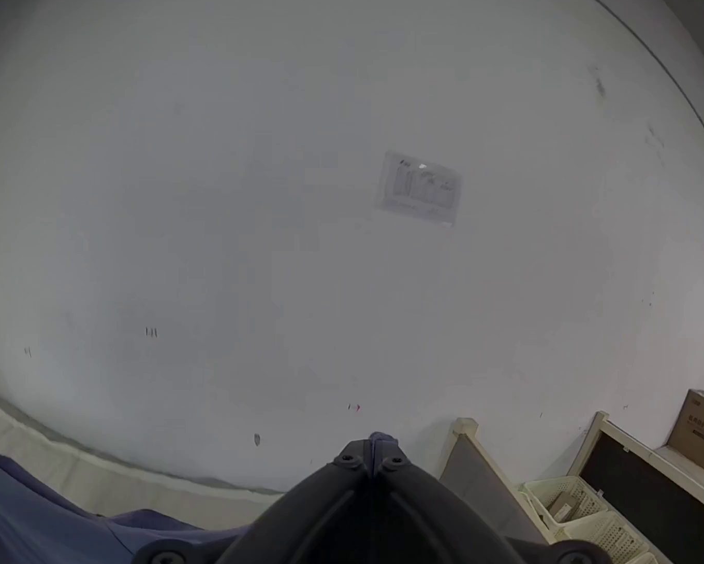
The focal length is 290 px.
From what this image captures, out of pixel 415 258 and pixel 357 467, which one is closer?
pixel 357 467

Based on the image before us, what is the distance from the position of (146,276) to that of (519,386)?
1.213m

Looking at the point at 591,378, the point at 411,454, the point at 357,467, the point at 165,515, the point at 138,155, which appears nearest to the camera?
the point at 357,467

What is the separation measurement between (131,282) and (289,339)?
480mm

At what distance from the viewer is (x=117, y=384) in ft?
2.247

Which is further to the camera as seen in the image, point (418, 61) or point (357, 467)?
point (418, 61)

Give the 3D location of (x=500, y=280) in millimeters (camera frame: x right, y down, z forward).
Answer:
(441, -12, 807)

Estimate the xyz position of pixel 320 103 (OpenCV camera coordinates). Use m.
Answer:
(-0.087, -0.472, 0.691)

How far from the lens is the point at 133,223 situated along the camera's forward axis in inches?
25.91

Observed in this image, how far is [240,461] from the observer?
0.756m

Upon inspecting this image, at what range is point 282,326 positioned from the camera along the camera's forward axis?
740 millimetres

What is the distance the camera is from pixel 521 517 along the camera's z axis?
0.401 meters

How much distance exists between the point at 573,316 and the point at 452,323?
0.525 meters

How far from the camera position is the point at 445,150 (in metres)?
0.746

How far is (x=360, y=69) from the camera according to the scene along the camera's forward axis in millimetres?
690

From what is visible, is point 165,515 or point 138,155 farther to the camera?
point 138,155

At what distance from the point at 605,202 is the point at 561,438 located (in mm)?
1008

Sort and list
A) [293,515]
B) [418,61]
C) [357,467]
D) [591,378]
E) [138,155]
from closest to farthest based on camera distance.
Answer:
[293,515] < [357,467] < [138,155] < [418,61] < [591,378]

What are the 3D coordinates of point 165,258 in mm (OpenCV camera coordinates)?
(-490, -74, 682)

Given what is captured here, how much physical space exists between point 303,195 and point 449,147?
42.1cm

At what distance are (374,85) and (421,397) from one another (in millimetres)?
903

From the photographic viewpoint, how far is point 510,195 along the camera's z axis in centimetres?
78.4

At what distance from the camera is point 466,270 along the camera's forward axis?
2.590 ft
